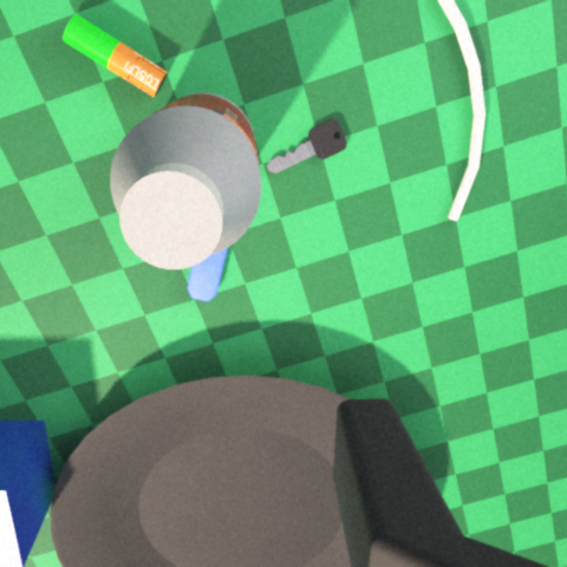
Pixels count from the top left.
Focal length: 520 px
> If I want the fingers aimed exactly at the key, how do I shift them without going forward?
right 4.9 cm and up 1.2 cm
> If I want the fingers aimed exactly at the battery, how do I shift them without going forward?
left 5.2 cm and up 5.9 cm
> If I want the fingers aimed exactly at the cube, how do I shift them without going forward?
left 12.9 cm and down 18.0 cm
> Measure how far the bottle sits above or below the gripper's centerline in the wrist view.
up 2.0 cm
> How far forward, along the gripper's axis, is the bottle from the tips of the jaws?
approximately 8.4 cm
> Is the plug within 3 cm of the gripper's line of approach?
no
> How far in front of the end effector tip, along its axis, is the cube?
approximately 17.1 cm
